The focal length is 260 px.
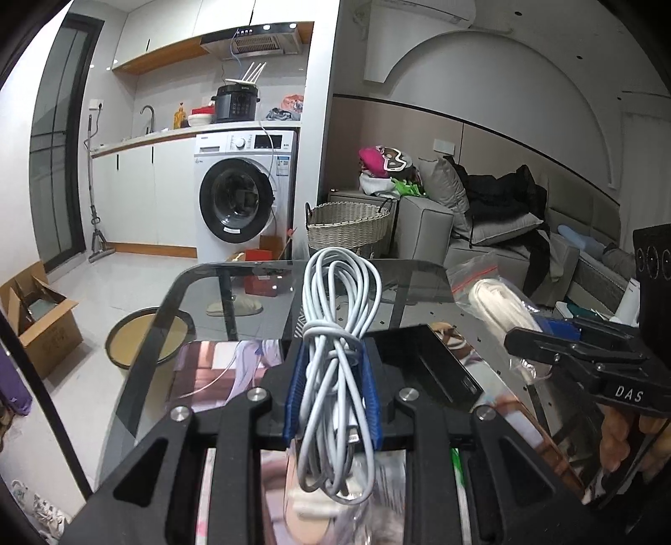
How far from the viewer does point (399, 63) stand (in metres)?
1.417

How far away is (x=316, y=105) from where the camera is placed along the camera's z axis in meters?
1.163

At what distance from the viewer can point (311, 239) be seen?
4.050 ft

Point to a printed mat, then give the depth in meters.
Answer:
[210,365], 0.293 meters

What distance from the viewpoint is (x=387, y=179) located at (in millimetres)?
1516

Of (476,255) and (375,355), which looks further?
(476,255)

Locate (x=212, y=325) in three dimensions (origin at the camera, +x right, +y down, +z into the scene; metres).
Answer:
(-0.194, 0.074, 0.374)

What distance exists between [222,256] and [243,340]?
127.3cm

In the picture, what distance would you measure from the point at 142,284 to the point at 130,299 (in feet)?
0.617

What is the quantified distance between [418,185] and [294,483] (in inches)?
68.55

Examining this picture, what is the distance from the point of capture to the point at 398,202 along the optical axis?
5.242 ft

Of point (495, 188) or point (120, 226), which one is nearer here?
point (495, 188)

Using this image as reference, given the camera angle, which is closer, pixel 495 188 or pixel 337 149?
pixel 495 188

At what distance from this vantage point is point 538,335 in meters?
0.120

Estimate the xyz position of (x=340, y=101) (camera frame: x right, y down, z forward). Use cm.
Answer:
(4.7, -130.9, 157.6)

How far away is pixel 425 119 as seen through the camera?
1.613 meters

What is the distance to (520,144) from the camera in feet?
5.265

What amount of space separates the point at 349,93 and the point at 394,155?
61.0cm
